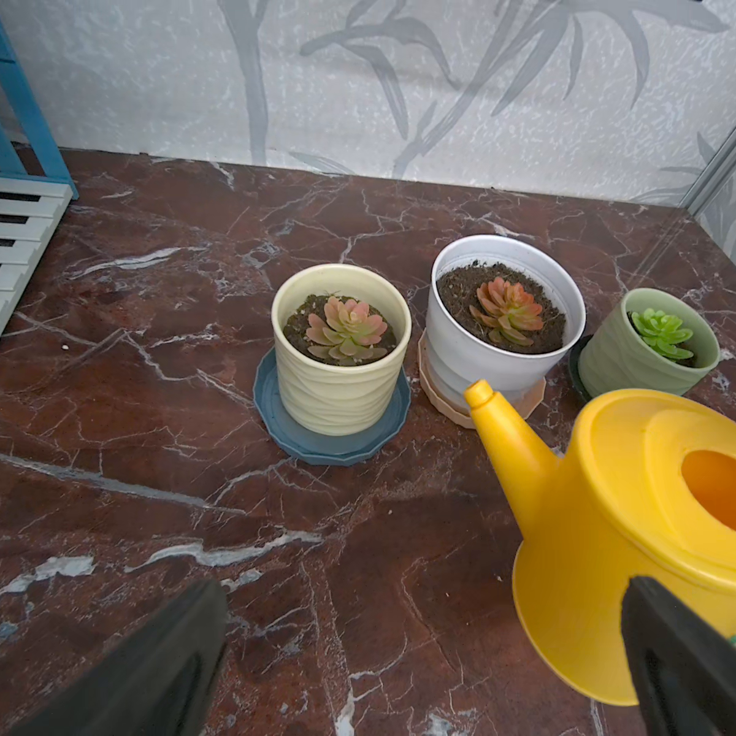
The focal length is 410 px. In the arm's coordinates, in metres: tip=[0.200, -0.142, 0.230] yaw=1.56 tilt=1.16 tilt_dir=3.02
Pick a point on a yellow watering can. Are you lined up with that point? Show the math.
Yellow watering can: pixel (669, 499)
Spot straight below the gripper: (336, 679)
Error right in the image: about 0.104 m
Error up in the image: about 0.041 m
Image right, in the arm's axes = (cos(yaw), sin(yaw)) = (cos(1.56), sin(1.56)) = (0.011, 1.000)
Image up, in the arm's axes = (-sin(yaw), cos(yaw)) = (-1.000, 0.011)
Move = error right * image right + error up * image up = 0.104 * (0.011, 1.000) + 0.041 * (-1.000, 0.011) = (-0.040, 0.104) m
Target = tip + move = (0.200, -0.142) + (-0.040, 0.104) = (0.160, -0.038) m
Distance to move = sqrt((-0.040)^2 + 0.104^2) = 0.111 m
Lined up (within 0.02 m)? 0.111 >= 0.02, so no
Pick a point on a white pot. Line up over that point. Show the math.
White pot: pixel (333, 397)
Spot straight below the gripper: (336, 679)
Error right in the image: about -0.027 m
Error up in the image: about 0.155 m
Image right, in the arm's axes = (cos(yaw), sin(yaw)) = (cos(1.56), sin(1.56)) = (0.011, 1.000)
Image up, in the arm's axes = (-sin(yaw), cos(yaw)) = (-1.000, 0.011)
Move = error right * image right + error up * image up = -0.027 * (0.011, 1.000) + 0.155 * (-1.000, 0.011) = (-0.155, -0.025) m
Target = tip + move = (0.200, -0.142) + (-0.155, -0.025) = (0.045, -0.167) m
Distance to move = sqrt((-0.155)^2 + (-0.025)^2) = 0.157 m
Lined up to begin with (within 0.02 m)? 0.157 >= 0.02, so no
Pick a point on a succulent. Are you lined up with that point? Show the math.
Succulent: pixel (346, 335)
Spot straight below the gripper: (336, 679)
Error right in the image: about -0.024 m, after correcting for the viewing angle (in raw pixels, the point is right of the landing spot)
Error up in the image: about 0.195 m
Image right, in the arm's axes = (cos(yaw), sin(yaw)) = (cos(1.56), sin(1.56)) = (0.011, 1.000)
Image up, in the arm's axes = (-sin(yaw), cos(yaw)) = (-1.000, 0.011)
Move = error right * image right + error up * image up = -0.024 * (0.011, 1.000) + 0.195 * (-1.000, 0.011) = (-0.195, -0.022) m
Target = tip + move = (0.200, -0.142) + (-0.195, -0.022) = (0.005, -0.164) m
Distance to move = sqrt((-0.195)^2 + (-0.022)^2) = 0.196 m
Lined up (within 0.02 m)? 0.196 >= 0.02, so no
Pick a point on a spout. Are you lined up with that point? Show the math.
Spout: pixel (526, 461)
Spot straight below the gripper: (336, 679)
Error right in the image: about 0.076 m
Error up in the image: about 0.079 m
Image right, in the arm's axes = (cos(yaw), sin(yaw)) = (cos(1.56), sin(1.56)) = (0.011, 1.000)
Image up, in the arm's axes = (-sin(yaw), cos(yaw)) = (-1.000, 0.011)
Move = error right * image right + error up * image up = 0.076 * (0.011, 1.000) + 0.079 * (-1.000, 0.011) = (-0.078, 0.077) m
Target = tip + move = (0.200, -0.142) + (-0.078, 0.077) = (0.122, -0.065) m
Distance to move = sqrt((-0.078)^2 + 0.077^2) = 0.110 m
Lined up (within 0.02 m)? 0.110 >= 0.02, so no
